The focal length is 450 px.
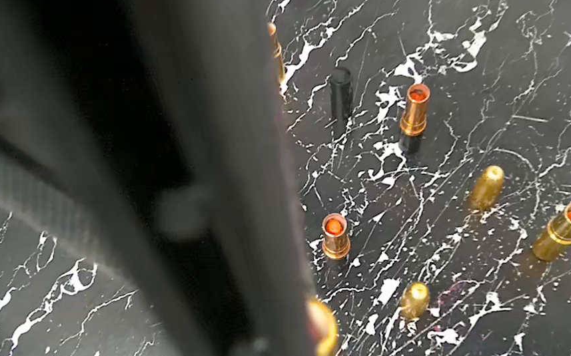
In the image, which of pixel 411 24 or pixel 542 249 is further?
pixel 411 24

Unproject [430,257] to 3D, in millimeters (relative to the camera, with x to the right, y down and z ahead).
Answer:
(113, 59, 346)

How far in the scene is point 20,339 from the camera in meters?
0.36

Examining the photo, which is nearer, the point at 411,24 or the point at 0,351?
the point at 0,351

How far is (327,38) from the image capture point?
0.46m

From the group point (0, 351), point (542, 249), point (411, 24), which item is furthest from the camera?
point (411, 24)

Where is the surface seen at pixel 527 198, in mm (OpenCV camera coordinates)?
(193, 16, 356)

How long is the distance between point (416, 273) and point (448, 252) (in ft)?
0.10

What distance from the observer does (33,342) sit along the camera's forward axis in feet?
1.19

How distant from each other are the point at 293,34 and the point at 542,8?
24.1cm

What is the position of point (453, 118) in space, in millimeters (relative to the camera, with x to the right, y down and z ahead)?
(148, -48, 399)

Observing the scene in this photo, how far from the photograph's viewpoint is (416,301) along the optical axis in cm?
30.5

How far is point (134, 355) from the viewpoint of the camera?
13.55 inches

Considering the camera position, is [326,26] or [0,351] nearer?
[0,351]

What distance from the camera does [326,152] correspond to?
1.319 feet

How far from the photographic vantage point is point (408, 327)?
32.4 cm

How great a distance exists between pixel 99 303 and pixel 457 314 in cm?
28.4

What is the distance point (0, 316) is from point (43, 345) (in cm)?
5.1

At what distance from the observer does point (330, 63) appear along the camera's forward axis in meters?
0.45

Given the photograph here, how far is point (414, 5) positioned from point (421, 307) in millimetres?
294

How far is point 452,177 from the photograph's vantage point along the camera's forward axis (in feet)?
1.23

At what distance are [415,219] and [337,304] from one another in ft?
0.30

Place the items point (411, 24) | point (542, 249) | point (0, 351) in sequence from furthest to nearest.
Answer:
point (411, 24) → point (0, 351) → point (542, 249)
